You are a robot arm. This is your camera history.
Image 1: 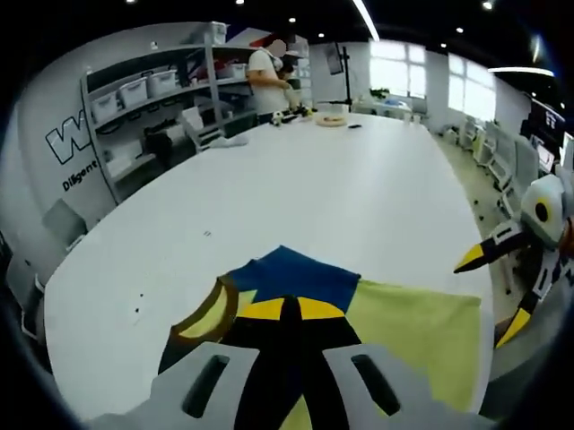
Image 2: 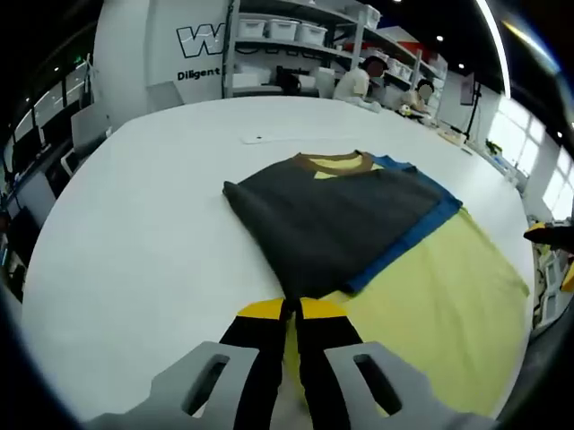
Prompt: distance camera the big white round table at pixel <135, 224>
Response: From the viewpoint of this photo, the big white round table at pixel <135, 224> is 15.6 cm away.

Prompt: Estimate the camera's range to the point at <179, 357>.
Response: The point at <179, 357> lies at roughly 8.1 cm from the camera.

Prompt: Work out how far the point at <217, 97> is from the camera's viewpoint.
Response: The photo places the point at <217, 97> at a depth of 192.9 cm.

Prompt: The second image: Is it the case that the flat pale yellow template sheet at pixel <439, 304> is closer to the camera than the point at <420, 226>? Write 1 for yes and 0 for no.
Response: 1

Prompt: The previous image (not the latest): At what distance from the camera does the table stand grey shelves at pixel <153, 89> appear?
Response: Along the camera's viewing axis, the table stand grey shelves at pixel <153, 89> are 118.0 cm out.

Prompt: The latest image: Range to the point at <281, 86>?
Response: The depth at the point at <281, 86> is 173.0 cm.

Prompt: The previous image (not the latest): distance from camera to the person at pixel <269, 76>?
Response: From where the picture was taken, the person at pixel <269, 76> is about 143.2 cm away.

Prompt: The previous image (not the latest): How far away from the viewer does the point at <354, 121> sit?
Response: The range from the camera to the point at <354, 121> is 115.3 cm.

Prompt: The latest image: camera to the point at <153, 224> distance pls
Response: The point at <153, 224> is at a depth of 16.0 cm.

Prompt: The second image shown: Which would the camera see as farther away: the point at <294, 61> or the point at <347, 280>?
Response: Between the point at <294, 61> and the point at <347, 280>, the greater distance from the camera belongs to the point at <294, 61>.

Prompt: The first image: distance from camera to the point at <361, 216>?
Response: The point at <361, 216> has a depth from the camera of 38.3 cm.

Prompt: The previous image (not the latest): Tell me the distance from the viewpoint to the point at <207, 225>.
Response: The point at <207, 225> appears at a camera distance of 40.9 cm.

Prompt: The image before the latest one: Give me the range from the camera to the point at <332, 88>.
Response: The point at <332, 88> has a depth from the camera of 380.1 cm.

